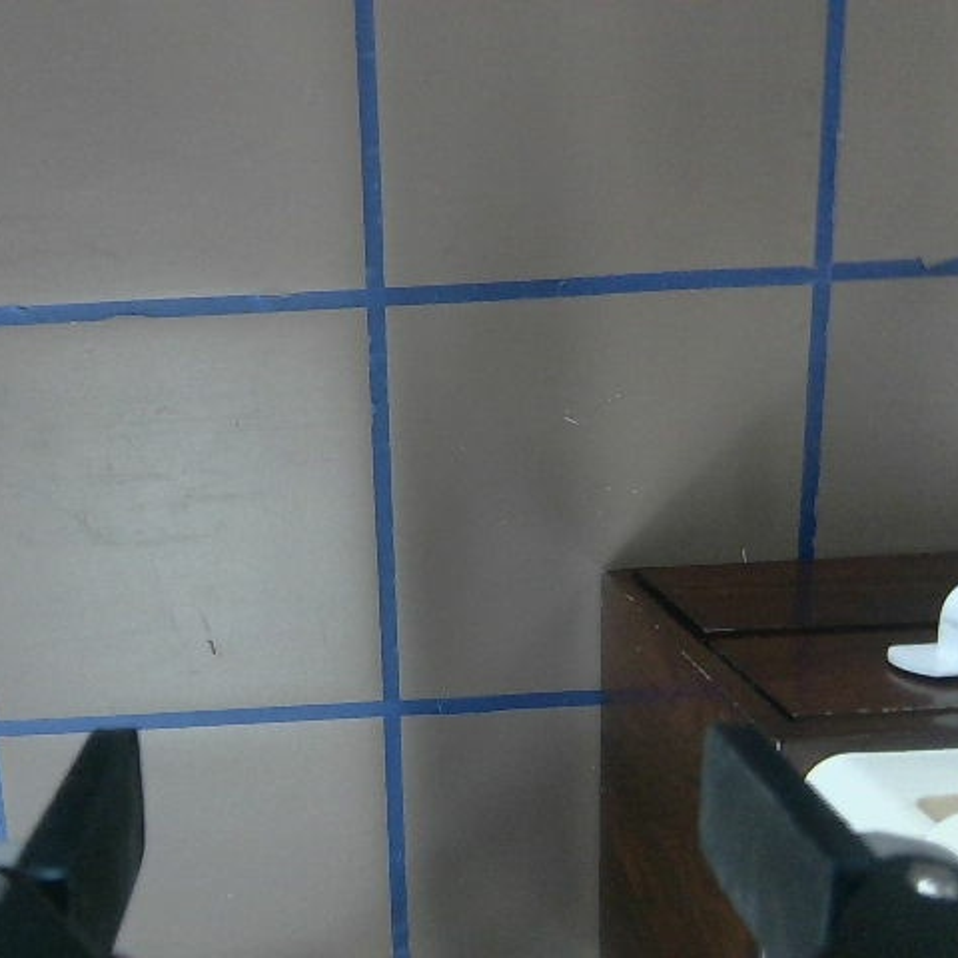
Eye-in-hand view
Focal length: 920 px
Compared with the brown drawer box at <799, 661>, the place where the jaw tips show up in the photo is lower.
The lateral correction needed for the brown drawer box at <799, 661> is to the right.
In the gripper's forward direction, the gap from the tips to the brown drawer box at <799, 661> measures 239 millimeters.
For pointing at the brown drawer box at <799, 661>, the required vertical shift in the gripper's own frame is down.
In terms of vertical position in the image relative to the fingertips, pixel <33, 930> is further down.
